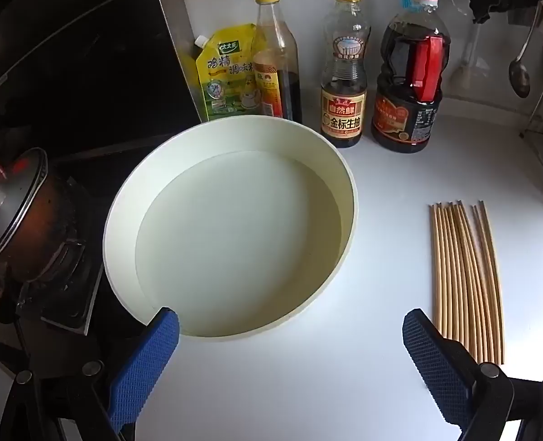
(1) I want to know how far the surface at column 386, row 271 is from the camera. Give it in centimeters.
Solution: 30.2 cm, roughly.
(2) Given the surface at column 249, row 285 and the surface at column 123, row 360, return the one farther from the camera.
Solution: The surface at column 249, row 285 sits farther back.
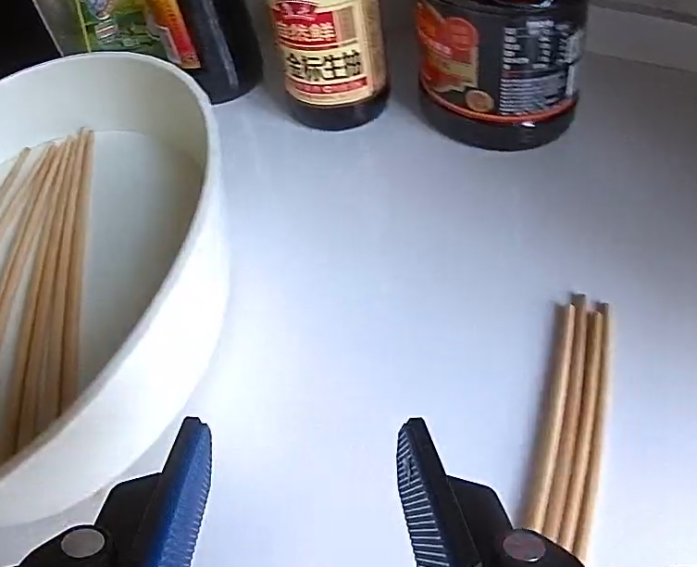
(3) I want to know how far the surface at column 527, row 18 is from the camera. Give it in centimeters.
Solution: 25.1 cm, roughly.
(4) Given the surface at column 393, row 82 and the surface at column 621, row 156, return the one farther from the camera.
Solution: The surface at column 393, row 82 sits farther back.
